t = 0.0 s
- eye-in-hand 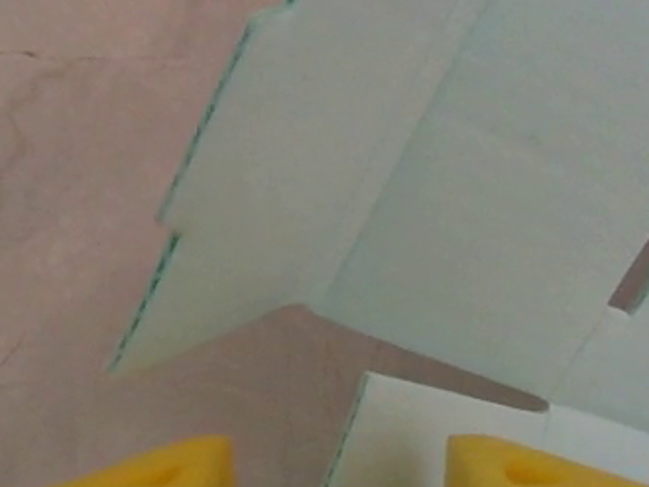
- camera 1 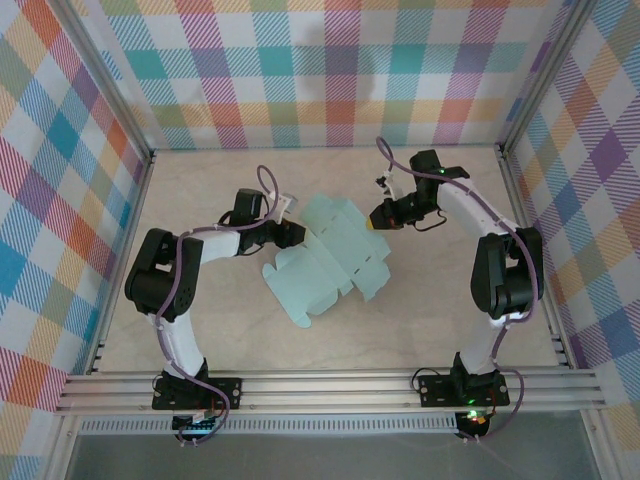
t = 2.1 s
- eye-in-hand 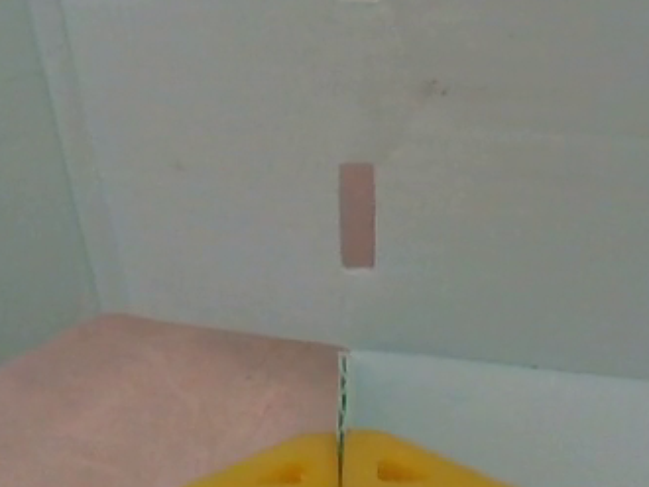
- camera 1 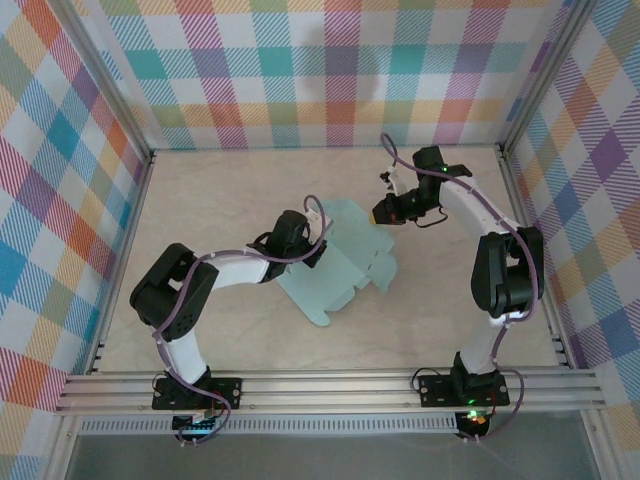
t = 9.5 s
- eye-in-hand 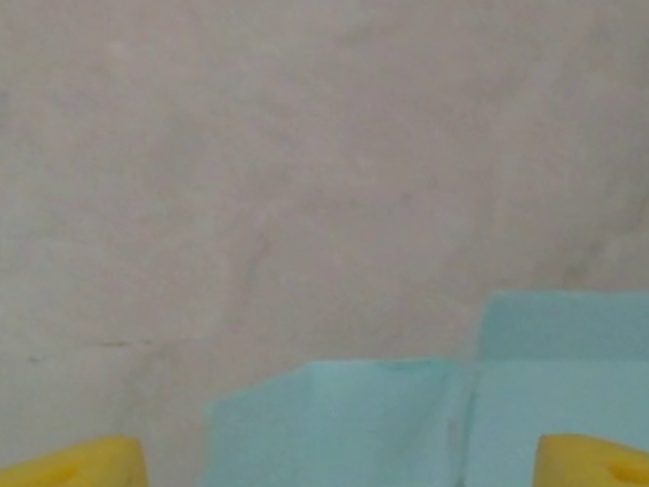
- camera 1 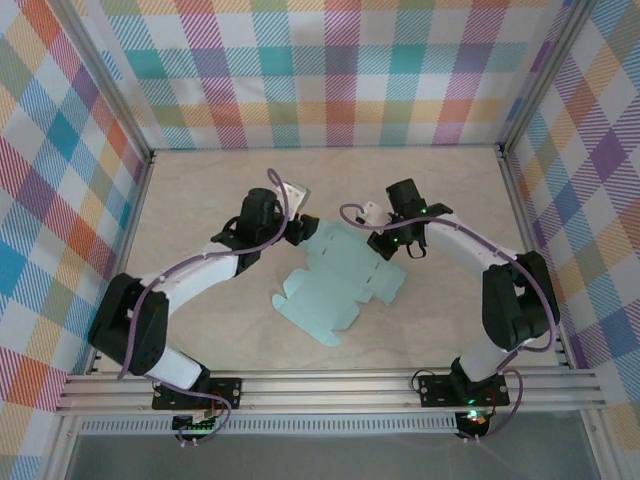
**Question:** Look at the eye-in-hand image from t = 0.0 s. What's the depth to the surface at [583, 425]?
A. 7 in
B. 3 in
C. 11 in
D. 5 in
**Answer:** D.

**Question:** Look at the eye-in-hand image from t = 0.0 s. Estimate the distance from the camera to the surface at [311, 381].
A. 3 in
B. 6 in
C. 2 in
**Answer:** B.

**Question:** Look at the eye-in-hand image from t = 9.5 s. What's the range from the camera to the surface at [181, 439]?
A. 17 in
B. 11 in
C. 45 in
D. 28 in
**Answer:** B.

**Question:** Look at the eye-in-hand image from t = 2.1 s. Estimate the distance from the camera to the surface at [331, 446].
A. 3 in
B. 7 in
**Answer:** A.

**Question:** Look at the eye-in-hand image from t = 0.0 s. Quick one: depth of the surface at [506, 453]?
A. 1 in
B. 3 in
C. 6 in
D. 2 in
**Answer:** B.

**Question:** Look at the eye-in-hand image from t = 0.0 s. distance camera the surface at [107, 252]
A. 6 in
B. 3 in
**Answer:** A.

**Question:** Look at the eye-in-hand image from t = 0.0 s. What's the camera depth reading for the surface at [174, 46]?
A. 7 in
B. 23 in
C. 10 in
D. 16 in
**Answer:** A.

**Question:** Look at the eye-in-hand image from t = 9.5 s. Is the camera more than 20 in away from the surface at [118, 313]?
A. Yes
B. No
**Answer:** B.

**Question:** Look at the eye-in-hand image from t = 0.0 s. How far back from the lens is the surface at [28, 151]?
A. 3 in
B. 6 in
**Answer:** B.

